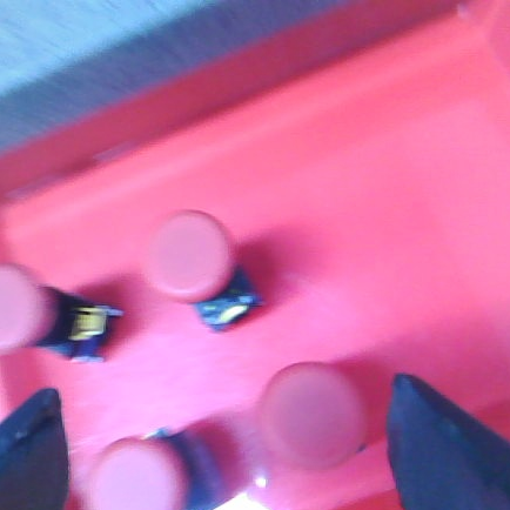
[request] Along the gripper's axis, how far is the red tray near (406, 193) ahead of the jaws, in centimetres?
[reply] 19.0
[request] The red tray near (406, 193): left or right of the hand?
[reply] right
